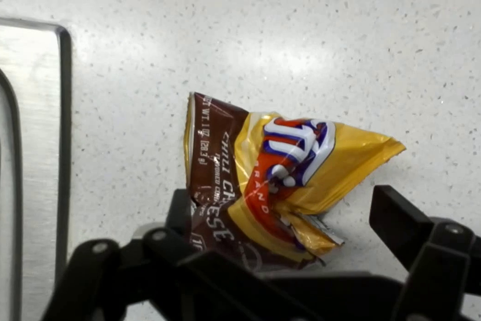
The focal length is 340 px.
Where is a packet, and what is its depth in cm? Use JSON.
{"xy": [274, 167], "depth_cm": 16.4}
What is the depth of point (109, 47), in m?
0.221
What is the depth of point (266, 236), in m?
0.176
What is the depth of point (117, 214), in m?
0.229
